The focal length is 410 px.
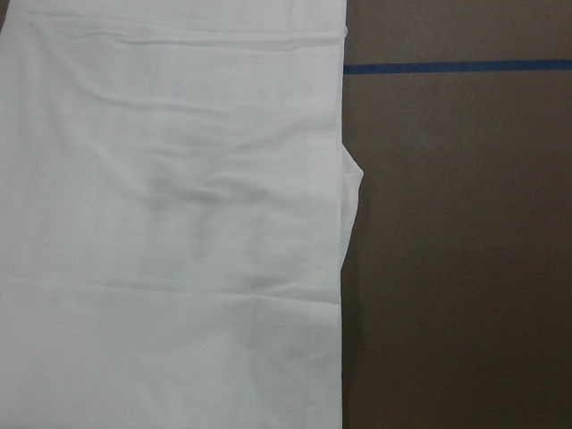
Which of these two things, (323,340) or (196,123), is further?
(196,123)

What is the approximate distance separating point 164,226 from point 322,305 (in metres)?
0.139

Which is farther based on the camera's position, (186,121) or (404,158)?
(186,121)

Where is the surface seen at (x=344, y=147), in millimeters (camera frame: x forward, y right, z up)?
(341, 47, 54)

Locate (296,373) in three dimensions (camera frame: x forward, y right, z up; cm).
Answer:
(28.6, 0.6, -11.1)

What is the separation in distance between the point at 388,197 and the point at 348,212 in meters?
0.034

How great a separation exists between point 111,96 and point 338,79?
206 millimetres

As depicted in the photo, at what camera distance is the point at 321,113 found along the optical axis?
0.349 meters

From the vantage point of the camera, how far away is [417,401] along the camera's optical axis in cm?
27.6

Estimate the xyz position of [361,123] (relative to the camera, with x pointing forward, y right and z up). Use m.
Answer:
(0.347, 0.063, 0.075)

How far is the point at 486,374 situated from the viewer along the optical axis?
0.912ft

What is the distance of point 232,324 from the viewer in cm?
30.1

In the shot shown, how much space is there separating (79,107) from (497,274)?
37.6cm

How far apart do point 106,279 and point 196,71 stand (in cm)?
19.8

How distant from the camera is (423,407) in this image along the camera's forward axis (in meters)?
0.275

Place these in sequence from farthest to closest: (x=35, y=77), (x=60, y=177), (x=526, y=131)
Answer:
(x=35, y=77), (x=60, y=177), (x=526, y=131)

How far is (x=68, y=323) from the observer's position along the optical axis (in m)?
0.312

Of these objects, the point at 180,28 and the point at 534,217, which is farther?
the point at 180,28

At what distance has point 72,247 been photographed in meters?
0.332

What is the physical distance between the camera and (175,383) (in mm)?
292

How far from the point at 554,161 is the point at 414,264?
140 mm

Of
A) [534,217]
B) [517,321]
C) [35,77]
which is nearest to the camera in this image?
[517,321]

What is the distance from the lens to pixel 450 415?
0.272 m
